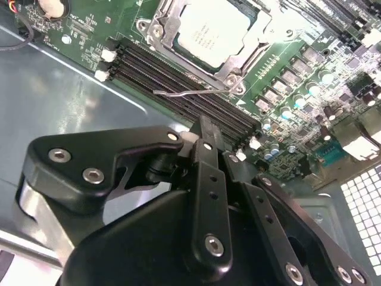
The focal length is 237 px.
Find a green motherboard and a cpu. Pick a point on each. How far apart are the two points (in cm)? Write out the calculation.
Green motherboard: at (297, 88), depth: about 19.7 cm
Cpu: at (213, 29), depth: about 17.0 cm
Gap across the image: about 8.3 cm
Depth gap = 19.7 - 17.0 = 2.7 cm
Distance = sqrt(gap across the image^2 + depth gap^2) = sqrt(8.3^2 + 2.7^2) = 8.7 cm
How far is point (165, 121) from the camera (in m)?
0.23
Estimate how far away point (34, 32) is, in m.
0.20
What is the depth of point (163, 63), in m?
0.20
